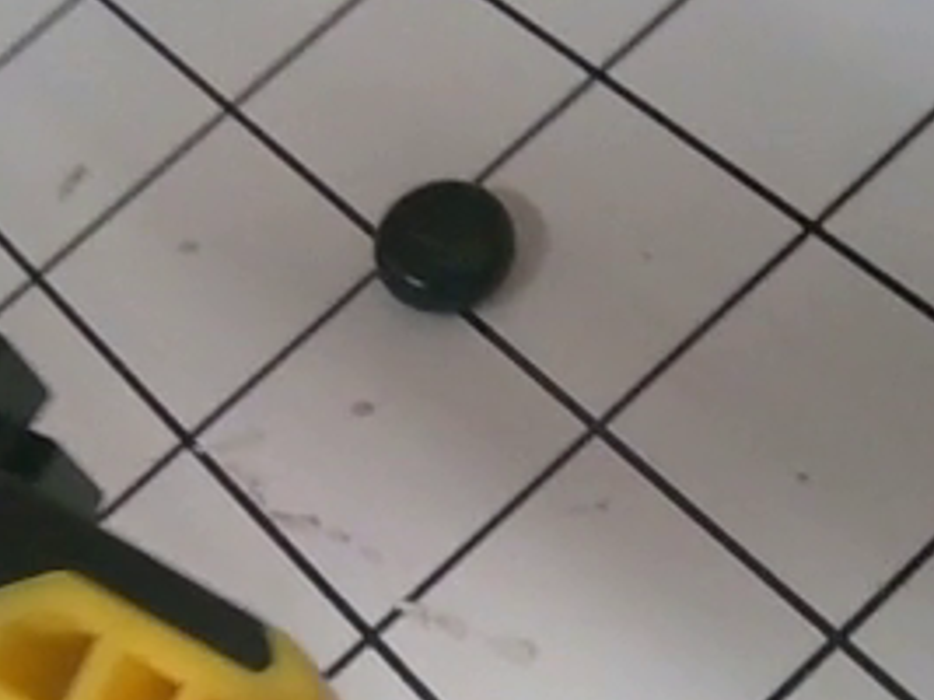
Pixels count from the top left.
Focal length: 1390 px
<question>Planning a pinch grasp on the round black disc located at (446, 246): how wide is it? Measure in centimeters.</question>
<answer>4.8 centimeters.</answer>
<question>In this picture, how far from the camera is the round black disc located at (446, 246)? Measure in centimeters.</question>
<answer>47.0 centimeters.</answer>
